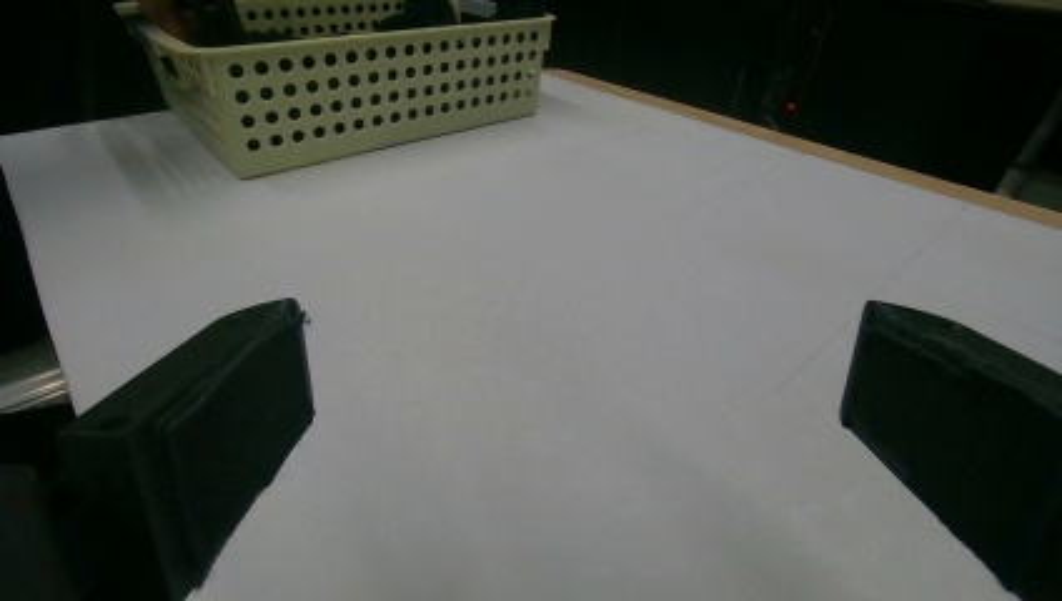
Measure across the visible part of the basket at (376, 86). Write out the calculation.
Real size ≈ 30.1 cm
Edges: (168, 103), (539, 94)
Size in the image = √((539 − 168)² + (103 − 94)²) = 371 px
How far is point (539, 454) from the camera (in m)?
0.189
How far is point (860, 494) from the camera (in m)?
0.180
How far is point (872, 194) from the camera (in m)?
0.391
